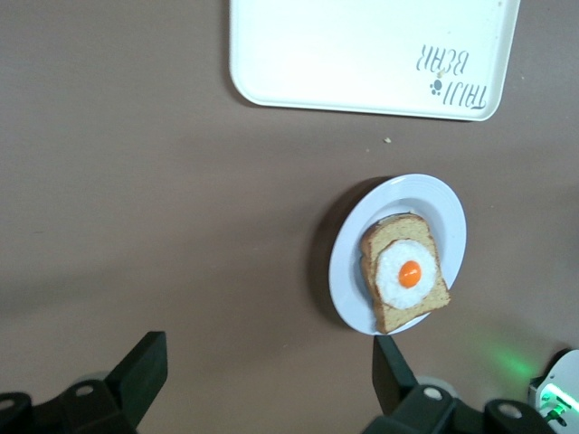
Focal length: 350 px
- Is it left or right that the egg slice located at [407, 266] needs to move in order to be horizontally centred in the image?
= left
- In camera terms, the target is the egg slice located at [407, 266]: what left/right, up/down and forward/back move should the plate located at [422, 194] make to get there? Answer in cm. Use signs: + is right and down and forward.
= -1.9, +9.0, +0.1
